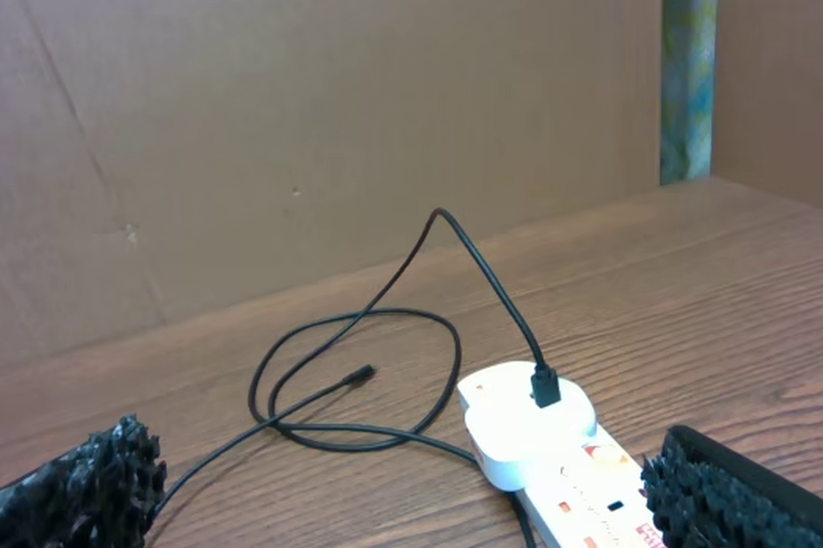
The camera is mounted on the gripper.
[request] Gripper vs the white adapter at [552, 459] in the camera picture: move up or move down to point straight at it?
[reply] down
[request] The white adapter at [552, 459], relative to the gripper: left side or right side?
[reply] right
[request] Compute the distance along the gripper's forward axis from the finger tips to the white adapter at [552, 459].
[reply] 130 mm
